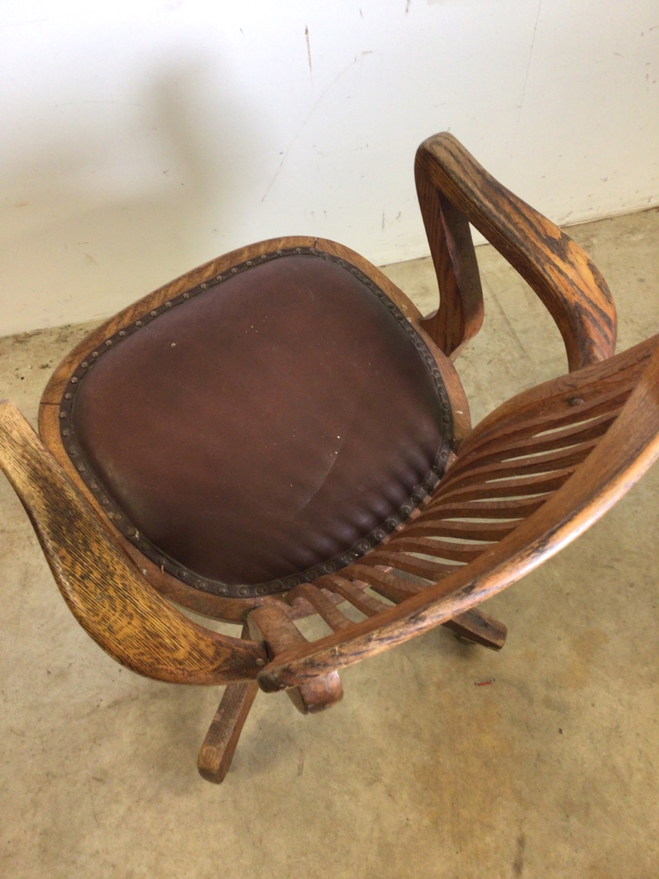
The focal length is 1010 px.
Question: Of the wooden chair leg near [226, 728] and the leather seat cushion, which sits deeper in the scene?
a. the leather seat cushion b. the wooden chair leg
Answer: b

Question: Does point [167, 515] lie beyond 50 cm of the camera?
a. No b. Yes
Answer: b

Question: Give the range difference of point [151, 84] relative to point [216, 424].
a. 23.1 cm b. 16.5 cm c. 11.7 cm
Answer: a

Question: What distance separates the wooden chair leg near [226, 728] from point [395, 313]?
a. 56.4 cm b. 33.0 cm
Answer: a

